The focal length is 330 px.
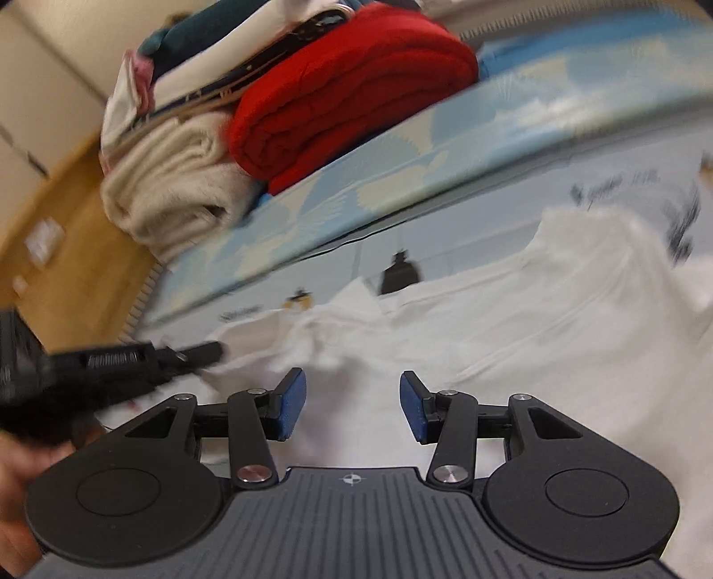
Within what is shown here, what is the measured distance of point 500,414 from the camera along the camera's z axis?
8.3 centimetres

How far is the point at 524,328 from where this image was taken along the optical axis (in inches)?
11.13

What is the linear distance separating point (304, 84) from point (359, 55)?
0.403ft

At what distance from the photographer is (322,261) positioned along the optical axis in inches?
20.82

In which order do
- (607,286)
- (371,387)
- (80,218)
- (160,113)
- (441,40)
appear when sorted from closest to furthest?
1. (607,286)
2. (371,387)
3. (441,40)
4. (160,113)
5. (80,218)

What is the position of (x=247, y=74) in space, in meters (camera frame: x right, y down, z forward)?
(-0.258, -0.541, 0.638)

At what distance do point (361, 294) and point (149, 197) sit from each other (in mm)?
801

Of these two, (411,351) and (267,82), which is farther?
(267,82)

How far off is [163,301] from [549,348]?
0.977m

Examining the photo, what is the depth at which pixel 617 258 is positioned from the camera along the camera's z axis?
0.250 m

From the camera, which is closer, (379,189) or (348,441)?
(348,441)

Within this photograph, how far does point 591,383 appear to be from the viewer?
0.705ft

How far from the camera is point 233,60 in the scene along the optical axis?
60.5 centimetres

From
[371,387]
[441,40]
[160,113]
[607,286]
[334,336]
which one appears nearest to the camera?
[607,286]

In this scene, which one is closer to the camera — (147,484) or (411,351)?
(147,484)

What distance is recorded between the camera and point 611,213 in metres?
0.275

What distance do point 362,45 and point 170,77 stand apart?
22.91 inches

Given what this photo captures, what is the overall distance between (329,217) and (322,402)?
335mm

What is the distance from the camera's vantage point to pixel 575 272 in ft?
0.904

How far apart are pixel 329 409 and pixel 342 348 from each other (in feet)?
0.264

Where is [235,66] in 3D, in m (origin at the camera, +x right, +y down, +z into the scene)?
(-0.287, -0.561, 0.622)

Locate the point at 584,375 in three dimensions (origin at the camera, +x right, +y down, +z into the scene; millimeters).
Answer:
(191, 63, 223)

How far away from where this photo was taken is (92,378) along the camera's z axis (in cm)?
12.9
